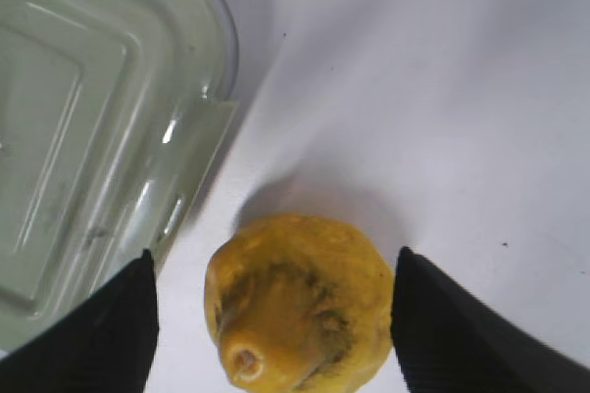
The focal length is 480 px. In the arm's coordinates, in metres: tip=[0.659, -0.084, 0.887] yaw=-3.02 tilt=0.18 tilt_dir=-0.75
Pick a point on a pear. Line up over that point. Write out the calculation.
Pear: at (301, 310)
Spot straight below the gripper: (294, 184)
Error right in the image ≈ 0.006 m
Error up in the image ≈ -0.026 m
Image right, in the arm's axes = (cos(yaw), sin(yaw)) = (cos(-3.02), sin(-3.02)) = (-0.993, -0.121)
Image up, in the arm's axes = (-sin(yaw), cos(yaw)) = (0.121, -0.993)
Move = error right × image right + error up × image up = 0.006 × (-0.993, -0.121) + (-0.026) × (0.121, -0.993) = (-0.009, 0.025) m
New position = tip + move = (0.659, -0.084) + (-0.009, 0.025) = (0.650, -0.059) m
Distance to move = √((-0.009)² + 0.025²) = 0.027 m
Lined up to begin with (within 0.02 m)? 0.027 ≥ 0.02, so no
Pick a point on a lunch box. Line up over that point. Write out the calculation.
Lunch box: at (72, 137)
Spot straight below the gripper: (294, 184)
Error right in the image ≈ -0.097 m
Error up in the image ≈ 0.020 m
Image right, in the arm's axes = (cos(yaw), sin(yaw)) = (cos(-3.02), sin(-3.02)) = (-0.993, -0.121)
Image up, in the arm's axes = (-sin(yaw), cos(yaw)) = (0.121, -0.993)
Move = error right × image right + error up × image up = -0.097 × (-0.993, -0.121) + 0.020 × (0.121, -0.993) = (0.099, -0.008) m
New position = tip + move = (0.659, -0.084) + (0.099, -0.008) = (0.758, -0.092) m
Distance to move = √(0.099² + (-0.008)²) = 0.099 m
Lined up to begin with (within 0.02 m)? 0.099 ≥ 0.02, so no
